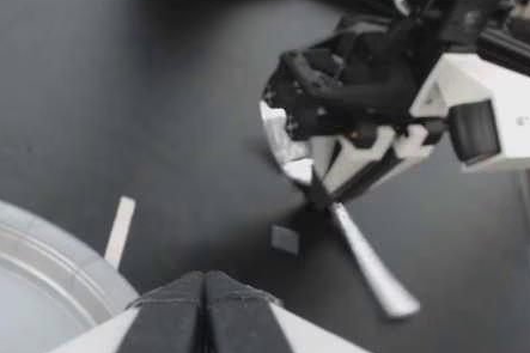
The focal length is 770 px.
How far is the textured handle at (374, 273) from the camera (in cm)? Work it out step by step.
True size ≈ 7.0 cm
Edges: (333, 219), (409, 317)
Size in the image = √((409 - 333)² + (317 - 219)²) = 124 px
Distance from the camera = focal length · true size / size in the image = 770 · 7.0 / 124 = 43.5 cm
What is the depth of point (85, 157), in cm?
40.6
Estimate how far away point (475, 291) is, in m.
0.449
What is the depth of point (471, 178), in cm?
51.4
